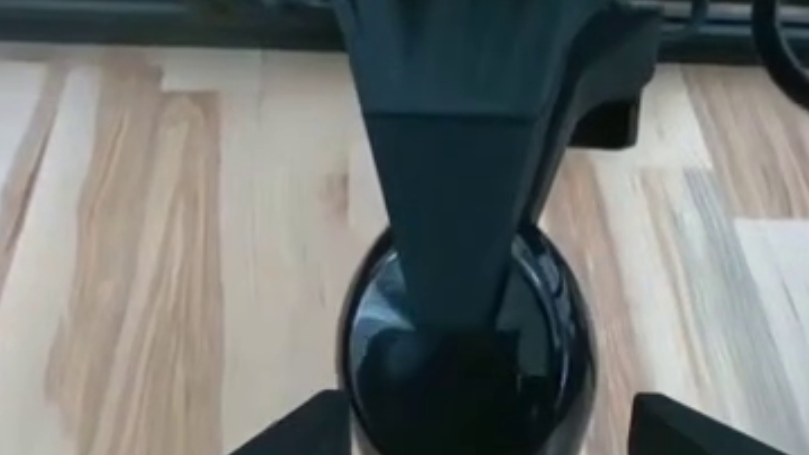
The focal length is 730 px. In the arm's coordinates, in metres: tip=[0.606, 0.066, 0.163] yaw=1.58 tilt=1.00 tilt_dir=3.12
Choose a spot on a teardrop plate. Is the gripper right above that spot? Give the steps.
Teardrop plate: at (463, 388)
Going straight down, the gripper lands at: (493, 417)
Offset right in the image ≈ -0.005 m
Offset up in the image ≈ 0.001 m
Image right, in the arm's axes = (cos(yaw), sin(yaw)) = (cos(1.58), sin(1.58)) = (-0.009, 1.000)
Image up, in the arm's axes = (-sin(yaw), cos(yaw)) = (-1.000, -0.009)
Move = offset right * image right + offset up * image up = -0.005 * (-0.009, 1.000) + 0.001 * (-1.000, -0.009) = (-0.001, -0.005) m
Target = tip + move = (0.606, 0.066) + (-0.001, -0.005) = (0.605, 0.061) m
Distance to move = sqrt((-0.001)^2 + (-0.005)^2) = 0.005 m
Lined up (within 0.02 m)? 0.005 < 0.02, so yes
